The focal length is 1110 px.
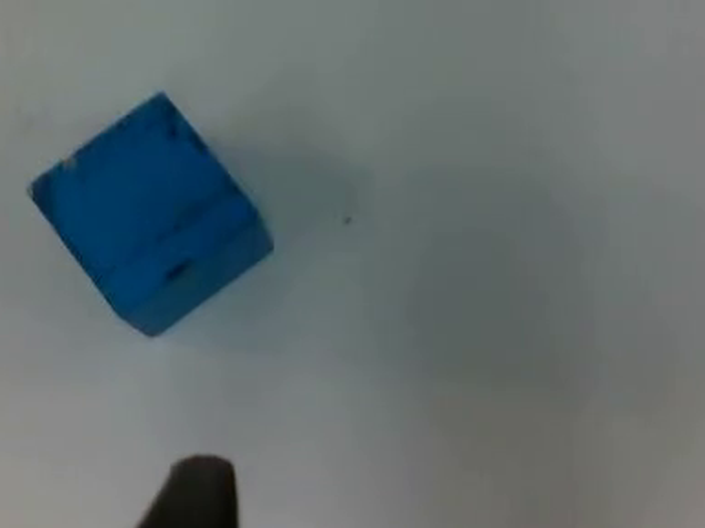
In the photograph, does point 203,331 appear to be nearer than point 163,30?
Yes

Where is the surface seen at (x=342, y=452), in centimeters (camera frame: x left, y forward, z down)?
(0.3, 34.2, 5.8)

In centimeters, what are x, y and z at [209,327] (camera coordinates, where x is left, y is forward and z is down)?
(4.5, 35.1, 2.0)

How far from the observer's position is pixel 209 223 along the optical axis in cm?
30.9

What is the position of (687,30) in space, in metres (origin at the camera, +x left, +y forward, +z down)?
(-0.110, 0.373, -0.077)

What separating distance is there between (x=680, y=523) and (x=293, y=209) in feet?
0.491

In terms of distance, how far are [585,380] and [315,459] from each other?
8.6cm

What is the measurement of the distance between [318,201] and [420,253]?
0.037 m

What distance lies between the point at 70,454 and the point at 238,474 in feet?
0.173

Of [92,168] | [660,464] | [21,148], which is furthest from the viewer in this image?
[21,148]

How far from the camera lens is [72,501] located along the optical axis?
339 millimetres

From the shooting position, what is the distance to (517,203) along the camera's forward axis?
14.17 inches

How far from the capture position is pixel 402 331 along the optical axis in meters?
0.350

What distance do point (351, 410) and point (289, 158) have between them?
0.279 feet

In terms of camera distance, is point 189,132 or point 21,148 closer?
point 189,132

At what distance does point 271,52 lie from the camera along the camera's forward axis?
1.226 feet

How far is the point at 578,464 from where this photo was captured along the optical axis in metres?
0.340

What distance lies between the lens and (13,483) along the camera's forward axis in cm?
34.1

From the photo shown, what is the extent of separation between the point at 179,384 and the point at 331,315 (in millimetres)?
52

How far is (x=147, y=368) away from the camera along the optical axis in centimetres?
34.9

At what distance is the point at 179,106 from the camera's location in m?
0.369

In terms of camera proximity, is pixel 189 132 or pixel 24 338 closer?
pixel 189 132

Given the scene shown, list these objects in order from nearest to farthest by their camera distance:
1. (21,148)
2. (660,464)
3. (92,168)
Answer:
1. (92,168)
2. (660,464)
3. (21,148)
